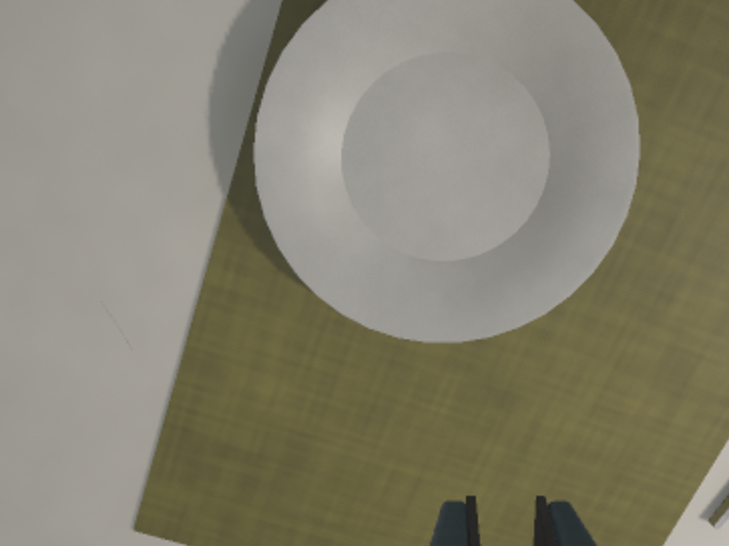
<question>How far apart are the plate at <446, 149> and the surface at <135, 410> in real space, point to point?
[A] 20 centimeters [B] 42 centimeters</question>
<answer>A</answer>
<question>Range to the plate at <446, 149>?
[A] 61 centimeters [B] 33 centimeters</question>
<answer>B</answer>
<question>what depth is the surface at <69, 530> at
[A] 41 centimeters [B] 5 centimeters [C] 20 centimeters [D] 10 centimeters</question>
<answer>A</answer>
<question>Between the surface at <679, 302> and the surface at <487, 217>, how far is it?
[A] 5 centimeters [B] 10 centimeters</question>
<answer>B</answer>
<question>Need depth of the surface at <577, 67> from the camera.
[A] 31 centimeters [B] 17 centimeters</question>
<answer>A</answer>
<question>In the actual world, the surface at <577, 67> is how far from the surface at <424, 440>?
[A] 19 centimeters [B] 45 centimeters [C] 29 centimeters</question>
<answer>A</answer>
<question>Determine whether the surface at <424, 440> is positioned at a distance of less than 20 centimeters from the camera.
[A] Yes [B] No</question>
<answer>B</answer>
